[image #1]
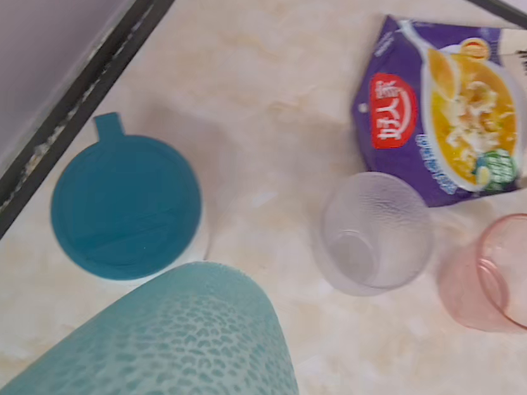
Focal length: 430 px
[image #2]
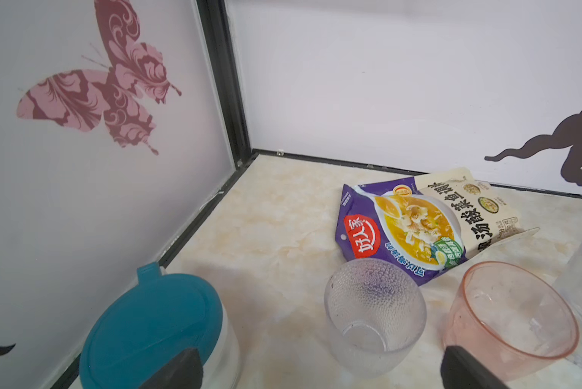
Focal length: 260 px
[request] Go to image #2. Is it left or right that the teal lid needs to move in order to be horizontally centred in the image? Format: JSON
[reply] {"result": "right"}
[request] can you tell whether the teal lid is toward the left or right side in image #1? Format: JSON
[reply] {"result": "left"}
